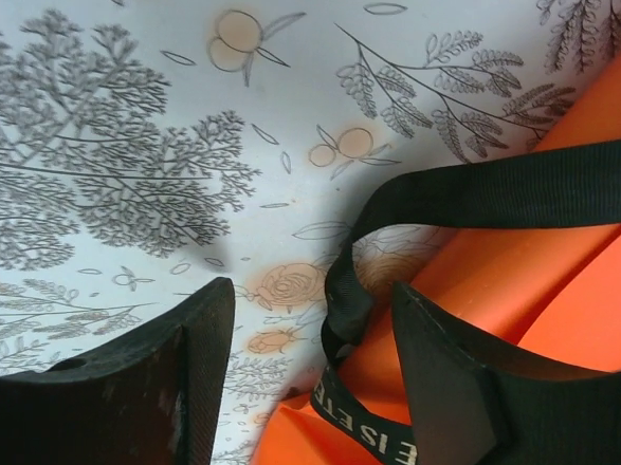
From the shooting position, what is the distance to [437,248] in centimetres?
17.5

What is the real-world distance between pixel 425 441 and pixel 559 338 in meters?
0.077

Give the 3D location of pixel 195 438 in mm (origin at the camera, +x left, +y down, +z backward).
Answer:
(29, 51, -101)

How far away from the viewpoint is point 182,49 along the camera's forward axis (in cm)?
10.0

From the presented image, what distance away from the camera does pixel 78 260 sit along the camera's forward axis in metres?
0.136

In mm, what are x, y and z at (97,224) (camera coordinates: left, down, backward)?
(66, -2, -128)

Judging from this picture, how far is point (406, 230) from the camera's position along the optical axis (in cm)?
16.4

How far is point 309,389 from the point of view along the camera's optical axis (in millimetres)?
236

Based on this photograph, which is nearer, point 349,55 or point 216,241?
point 349,55

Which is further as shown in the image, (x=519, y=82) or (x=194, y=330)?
(x=519, y=82)

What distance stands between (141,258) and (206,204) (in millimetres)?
32

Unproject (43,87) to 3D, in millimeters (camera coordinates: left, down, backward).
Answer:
(64, -35, -98)

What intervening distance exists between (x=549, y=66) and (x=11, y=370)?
0.226 metres

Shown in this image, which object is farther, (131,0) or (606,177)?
(606,177)

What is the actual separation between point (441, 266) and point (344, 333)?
0.052m

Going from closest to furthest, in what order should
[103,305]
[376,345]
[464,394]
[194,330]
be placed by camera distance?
1. [464,394]
2. [194,330]
3. [103,305]
4. [376,345]

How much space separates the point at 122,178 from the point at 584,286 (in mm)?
147

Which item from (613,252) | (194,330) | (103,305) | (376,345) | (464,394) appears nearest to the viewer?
(464,394)

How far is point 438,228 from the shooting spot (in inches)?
6.56

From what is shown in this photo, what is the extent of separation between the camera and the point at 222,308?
0.429 feet

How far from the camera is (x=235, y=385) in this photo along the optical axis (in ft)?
0.701

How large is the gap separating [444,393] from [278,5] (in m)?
0.096

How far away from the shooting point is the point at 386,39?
0.361 ft
